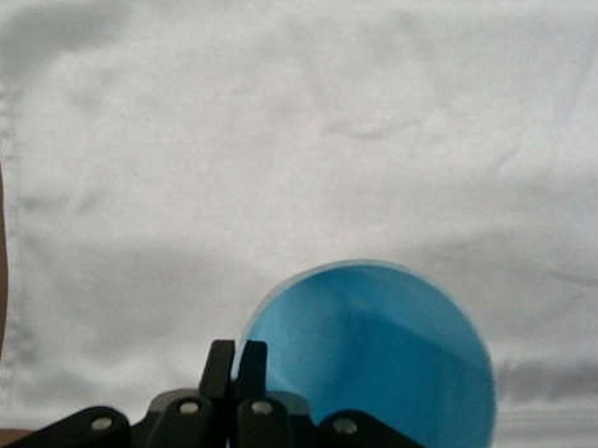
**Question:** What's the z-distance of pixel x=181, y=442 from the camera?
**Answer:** 10.3 centimeters.

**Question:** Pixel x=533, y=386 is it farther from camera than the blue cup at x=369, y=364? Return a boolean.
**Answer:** True

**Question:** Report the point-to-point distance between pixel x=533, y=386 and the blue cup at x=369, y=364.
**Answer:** 19.2 centimeters.

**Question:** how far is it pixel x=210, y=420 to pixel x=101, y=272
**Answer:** 25.1 centimeters.

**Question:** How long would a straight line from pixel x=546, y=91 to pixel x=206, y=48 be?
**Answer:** 23.2 centimeters.

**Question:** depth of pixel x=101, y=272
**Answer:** 33.9 centimeters.

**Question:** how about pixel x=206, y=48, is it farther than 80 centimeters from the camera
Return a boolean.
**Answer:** False

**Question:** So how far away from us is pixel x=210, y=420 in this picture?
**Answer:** 11.6 centimeters.

